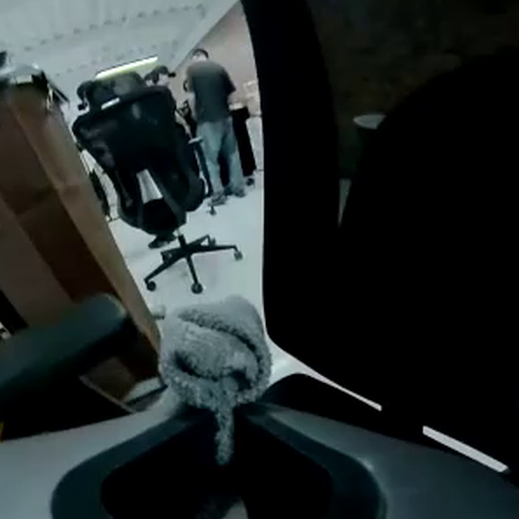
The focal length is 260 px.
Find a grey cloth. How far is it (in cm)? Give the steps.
Position in the image: (229, 380)
Endpoints: (182, 399), (266, 342)
Size in pixels = √((266 - 182)² + (399 - 342)²) = 102 px
Real size ≈ 4.0 cm
Depth = focal length · real size / size in pixels = 260 · 4.0 / 102 = 10.2 cm
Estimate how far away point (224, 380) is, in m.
0.10
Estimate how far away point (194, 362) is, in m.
0.10
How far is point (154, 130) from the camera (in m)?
1.16
